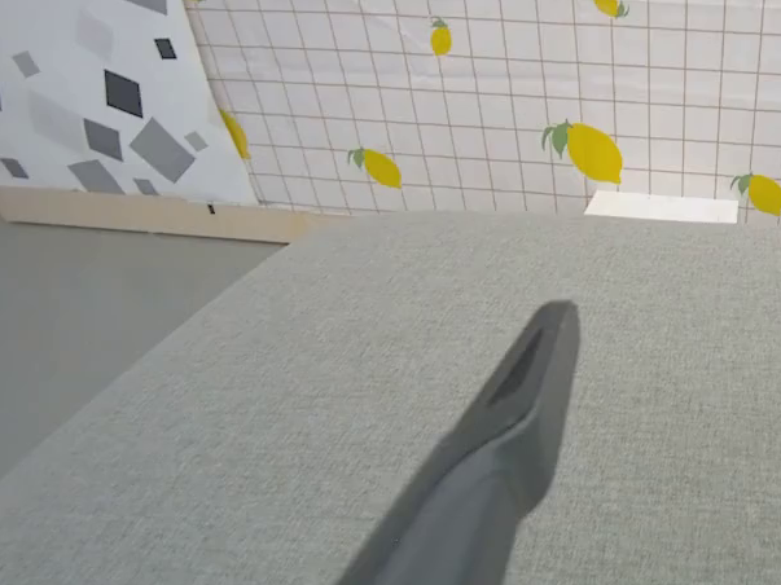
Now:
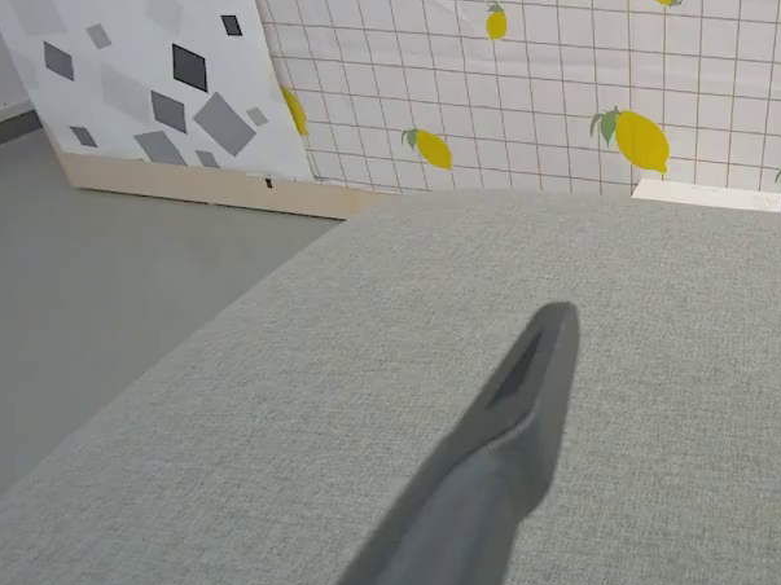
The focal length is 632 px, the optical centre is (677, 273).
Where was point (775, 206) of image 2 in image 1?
[729, 215]
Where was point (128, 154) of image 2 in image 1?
[62, 185]
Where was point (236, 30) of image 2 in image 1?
[170, 53]
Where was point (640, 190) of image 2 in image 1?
[593, 204]
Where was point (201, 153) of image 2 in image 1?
[139, 181]
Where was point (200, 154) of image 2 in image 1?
[138, 182]
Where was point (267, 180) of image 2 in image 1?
[209, 206]
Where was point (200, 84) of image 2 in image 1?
[135, 110]
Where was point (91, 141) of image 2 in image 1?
[22, 173]
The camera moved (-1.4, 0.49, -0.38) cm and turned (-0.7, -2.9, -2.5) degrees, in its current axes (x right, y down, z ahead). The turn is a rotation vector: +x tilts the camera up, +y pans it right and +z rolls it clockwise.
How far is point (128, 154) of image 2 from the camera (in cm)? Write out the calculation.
In image 1: (62, 185)
Lens distortion: too large to triangulate
Estimated depth: about 114.1 cm
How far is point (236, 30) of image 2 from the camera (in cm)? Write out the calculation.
In image 1: (170, 53)
Lens distortion: too large to triangulate
Estimated depth: about 95.5 cm
